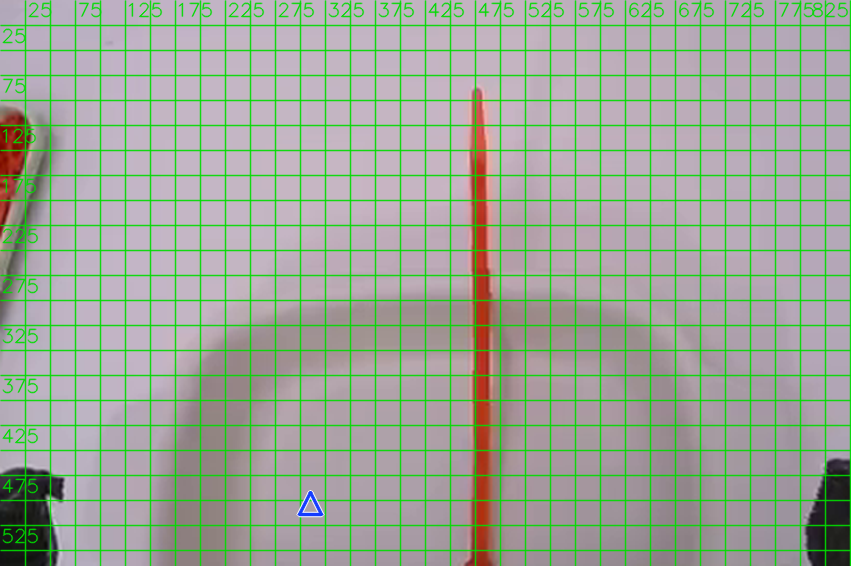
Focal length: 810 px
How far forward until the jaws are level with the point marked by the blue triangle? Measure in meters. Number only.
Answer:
0.159
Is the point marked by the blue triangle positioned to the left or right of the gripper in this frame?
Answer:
left
